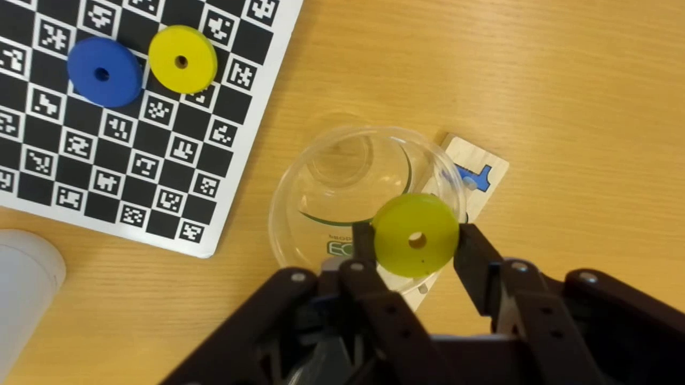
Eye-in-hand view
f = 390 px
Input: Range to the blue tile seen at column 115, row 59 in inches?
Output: 9 inches
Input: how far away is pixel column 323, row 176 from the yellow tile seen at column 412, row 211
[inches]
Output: 5 inches
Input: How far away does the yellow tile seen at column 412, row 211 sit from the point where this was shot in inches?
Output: 6 inches
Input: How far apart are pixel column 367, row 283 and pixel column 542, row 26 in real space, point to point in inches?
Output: 10 inches
